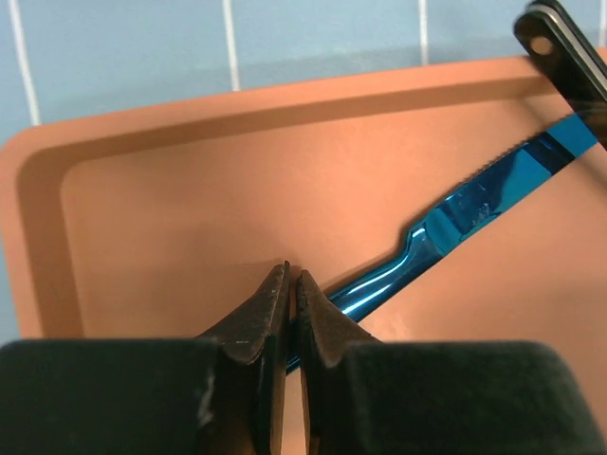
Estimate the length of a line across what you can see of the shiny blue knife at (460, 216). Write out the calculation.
Actual size: about 1.8 cm
Edges: (447, 197), (473, 233)
Size in the image = sqrt((473 - 447)^2 + (233 - 197)^2) = 44 px
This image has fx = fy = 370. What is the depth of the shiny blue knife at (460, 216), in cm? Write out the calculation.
Distance from the camera = focal length * actual size / size in the image = 370 * 1.8 / 44 = 15.1 cm
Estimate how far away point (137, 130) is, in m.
0.118
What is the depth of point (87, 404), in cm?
3.1
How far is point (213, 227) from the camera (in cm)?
14.5
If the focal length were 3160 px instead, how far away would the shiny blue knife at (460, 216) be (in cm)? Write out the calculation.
Distance from the camera = focal length * actual size / size in the image = 3160 * 1.8 / 44 = 129.3 cm
